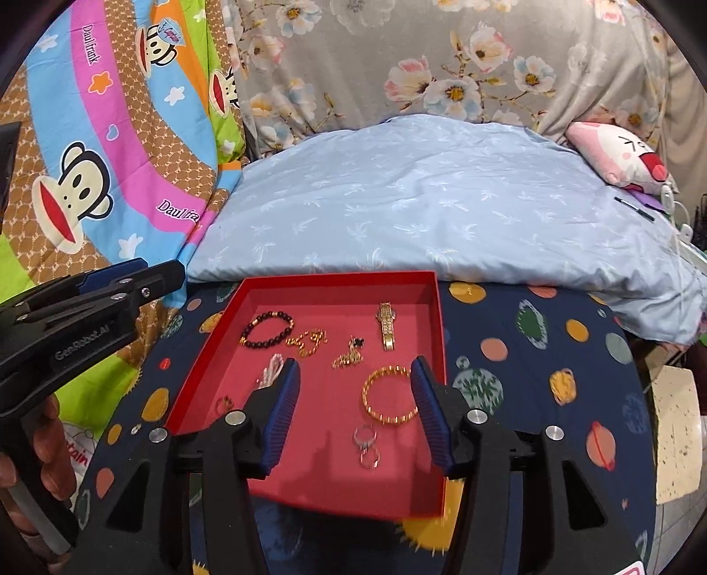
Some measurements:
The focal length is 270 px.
The estimated depth of point column 492, row 84 from the camera is 65.4 centimeters.
In this image, the depth of point column 163, row 153 is roughly 48.9 centimeters.
The distance from the camera to point column 140, row 249 is 39.4 centimeters.
